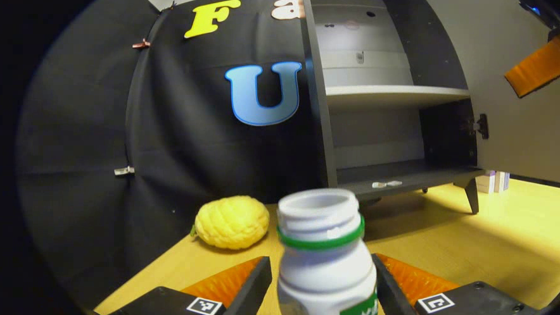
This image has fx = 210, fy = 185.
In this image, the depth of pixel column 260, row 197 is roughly 82.7 cm.
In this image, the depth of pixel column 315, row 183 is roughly 80.5 cm.
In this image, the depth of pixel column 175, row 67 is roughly 78.9 cm.
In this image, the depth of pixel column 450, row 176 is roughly 31.5 cm.
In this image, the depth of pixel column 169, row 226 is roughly 83.9 cm.
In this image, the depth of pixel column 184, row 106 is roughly 79.1 cm.
